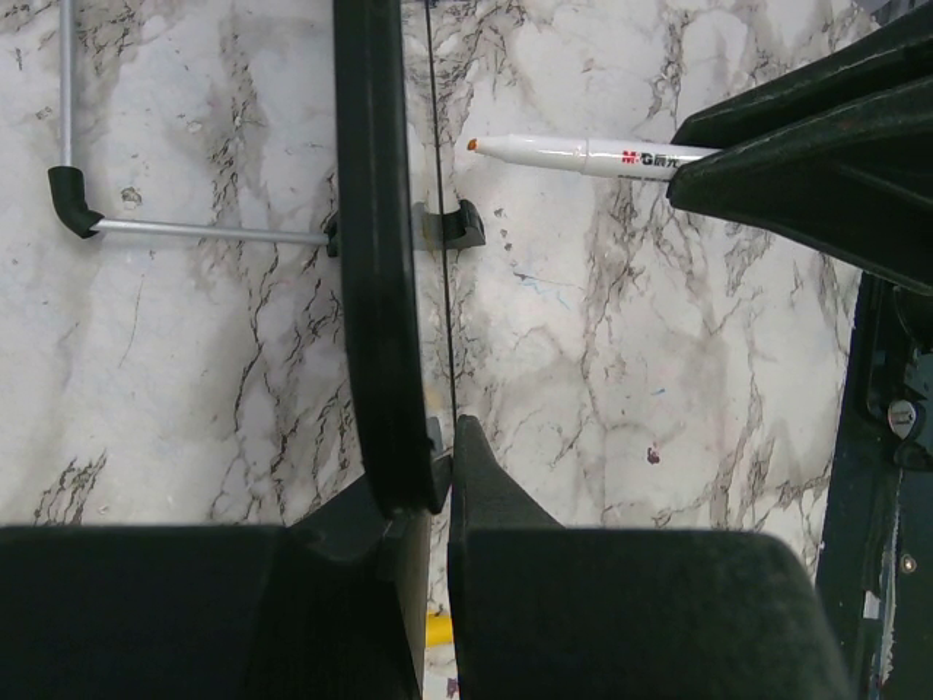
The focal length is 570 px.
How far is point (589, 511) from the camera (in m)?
0.287
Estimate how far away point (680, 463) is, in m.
0.316
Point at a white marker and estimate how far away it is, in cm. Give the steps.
Position in the image: (591, 156)
Edges: (468, 148), (685, 163)
Span in pixels = √((685 − 468)² + (163 − 148)²) = 218 px
Actual span ≈ 5.7 cm
Distance = focal length × actual span / span in pixels = 570 × 5.7 / 218 = 14.9 cm
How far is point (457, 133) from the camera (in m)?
0.295
